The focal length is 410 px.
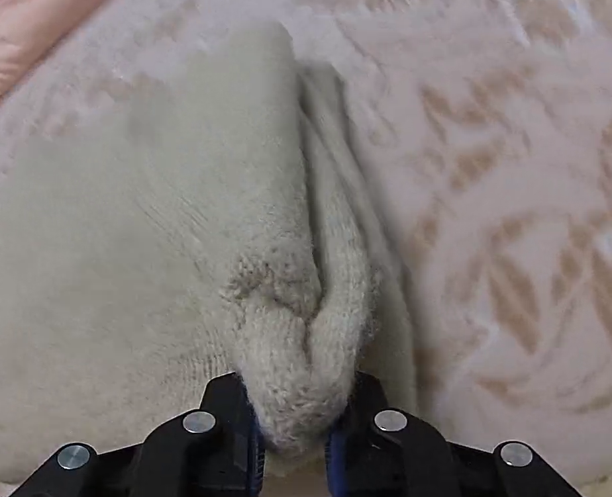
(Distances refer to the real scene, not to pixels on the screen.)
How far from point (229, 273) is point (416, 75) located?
179mm

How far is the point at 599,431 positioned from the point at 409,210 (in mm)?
124

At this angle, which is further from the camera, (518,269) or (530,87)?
(530,87)

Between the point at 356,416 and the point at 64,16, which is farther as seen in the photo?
the point at 64,16

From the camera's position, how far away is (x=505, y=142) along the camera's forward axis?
0.173 meters

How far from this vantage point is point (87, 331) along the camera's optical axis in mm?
139

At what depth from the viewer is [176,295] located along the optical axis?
127 mm

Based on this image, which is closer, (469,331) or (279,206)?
(279,206)

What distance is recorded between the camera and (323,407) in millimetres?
80

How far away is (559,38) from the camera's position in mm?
186

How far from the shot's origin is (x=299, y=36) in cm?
29.3

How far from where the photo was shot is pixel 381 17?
262 mm

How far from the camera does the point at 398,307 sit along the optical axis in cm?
15.7

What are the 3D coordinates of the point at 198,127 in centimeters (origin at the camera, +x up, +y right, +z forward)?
(4.9, -4.4, 15.9)

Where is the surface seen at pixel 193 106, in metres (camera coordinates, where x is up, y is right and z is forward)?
(0.064, -0.050, 0.172)

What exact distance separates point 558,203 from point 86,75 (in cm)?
62.3

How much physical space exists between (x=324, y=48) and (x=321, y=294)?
22.7 cm

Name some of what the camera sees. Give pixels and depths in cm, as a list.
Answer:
- garment (134, 229): 14.9 cm
